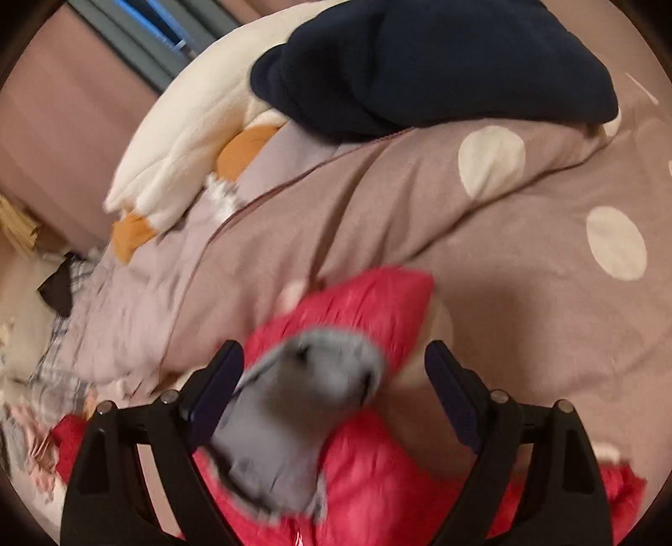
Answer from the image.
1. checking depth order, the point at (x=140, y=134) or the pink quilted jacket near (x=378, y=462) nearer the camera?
The pink quilted jacket near (x=378, y=462).
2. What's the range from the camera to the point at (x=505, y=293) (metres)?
About 0.147 m.
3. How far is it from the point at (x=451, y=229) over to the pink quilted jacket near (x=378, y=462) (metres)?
About 0.168 m.
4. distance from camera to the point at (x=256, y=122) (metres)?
About 0.254 m.
